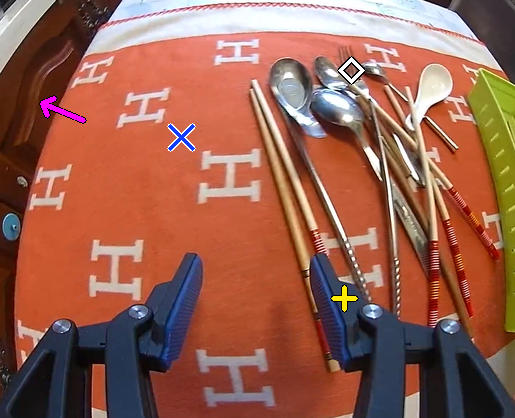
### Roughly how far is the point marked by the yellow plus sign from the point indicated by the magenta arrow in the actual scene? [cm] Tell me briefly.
It comes to 47.0 centimetres.

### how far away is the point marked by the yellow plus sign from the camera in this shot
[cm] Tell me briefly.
The camera is 8.9 centimetres from the point marked by the yellow plus sign.

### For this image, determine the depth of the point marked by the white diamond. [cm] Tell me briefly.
That's 25.1 centimetres.

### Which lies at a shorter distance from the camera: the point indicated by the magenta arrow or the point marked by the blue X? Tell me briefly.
The point marked by the blue X, by the look of it.

